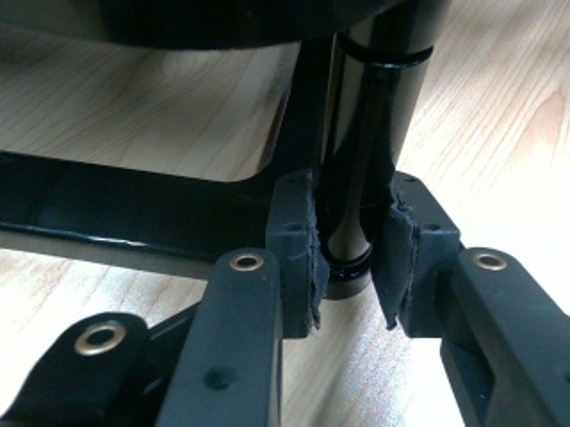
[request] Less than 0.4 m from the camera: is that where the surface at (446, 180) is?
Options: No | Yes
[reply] Yes
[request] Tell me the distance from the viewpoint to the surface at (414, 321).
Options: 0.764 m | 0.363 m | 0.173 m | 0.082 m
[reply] 0.082 m
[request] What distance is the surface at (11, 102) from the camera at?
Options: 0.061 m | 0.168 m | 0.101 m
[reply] 0.168 m
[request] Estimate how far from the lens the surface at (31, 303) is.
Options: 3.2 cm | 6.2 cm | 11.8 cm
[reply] 11.8 cm
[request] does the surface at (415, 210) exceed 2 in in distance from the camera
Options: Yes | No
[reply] Yes
